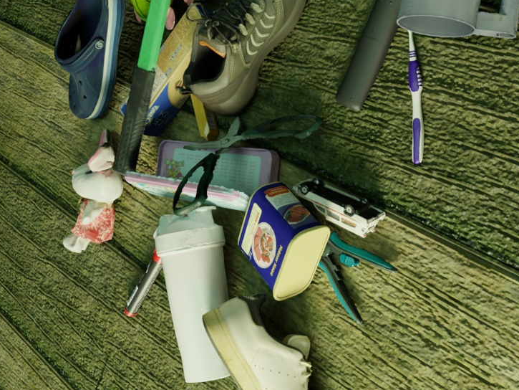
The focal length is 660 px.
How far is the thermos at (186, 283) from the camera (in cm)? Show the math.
Edges: (183, 216), (218, 379)
True size across the view ≈ 22.3 cm
Size in pixels = √((218 - 183)² + (379 - 216)²) = 167 px
Distance from the camera = focal length × true size / size in pixels = 660 × 22.3 / 167 = 88.1 cm
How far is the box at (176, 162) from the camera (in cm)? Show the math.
Edges: (126, 173), (261, 187)
True size across the view ≈ 18.5 cm
Size in pixels = √((261 - 126)² + (187 - 173)²) = 136 px
Distance from the camera = focal length × true size / size in pixels = 660 × 18.5 / 136 = 89.8 cm
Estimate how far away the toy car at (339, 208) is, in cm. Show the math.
Edges: (294, 185), (377, 224)
True size across the view ≈ 11.0 cm
Size in pixels = √((377 - 294)² + (224 - 185)²) = 92 px
Distance from the camera = focal length × true size / size in pixels = 660 × 11.0 / 92 = 78.9 cm
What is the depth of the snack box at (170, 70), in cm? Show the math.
Edges: (185, 11), (162, 132)
True size across the view ≈ 18.1 cm
Size in pixels = √((185 - 162)² + (132 - 11)²) = 123 px
Distance from the camera = focal length × true size / size in pixels = 660 × 18.1 / 123 = 97.1 cm
